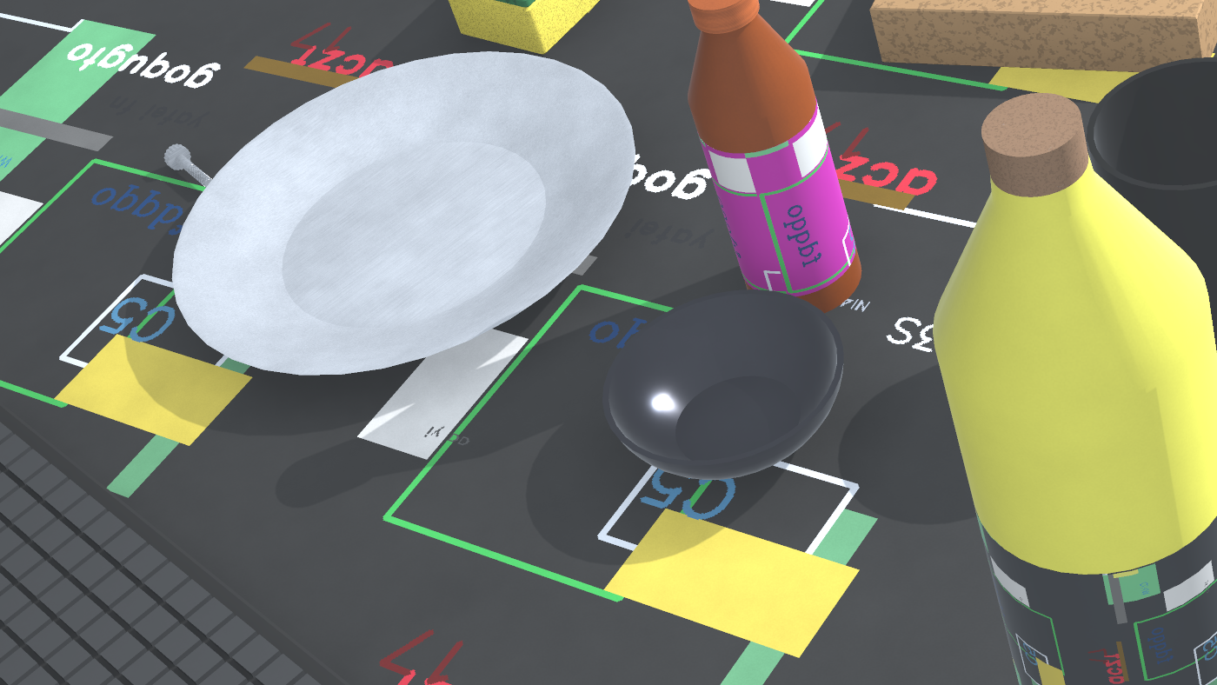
Question: How far is the bowl near x=725, y=383 from where the picture was taken? Answer in a sentence.
Answer: I'd say 113.3cm.

Question: Find the distance between the surface at x=864, y=69 and the camera. Tell me briefly.
Answer: About 128.8cm.

Question: Say the depth of the bottle near x=1084, y=415. Tell me briefly.
Answer: 74.4cm from the camera.

Question: Any idea how far the plate near x=403, y=213 is from the bowl near x=725, y=383? Tell me briefly.
Answer: About 25.1cm, straight-line.

Question: Of the surface at x=1044, y=99 and the surface at x=405, y=361, which has the smaller depth? Answer in a sentence.
Answer: Pretty sure it's the surface at x=1044, y=99.

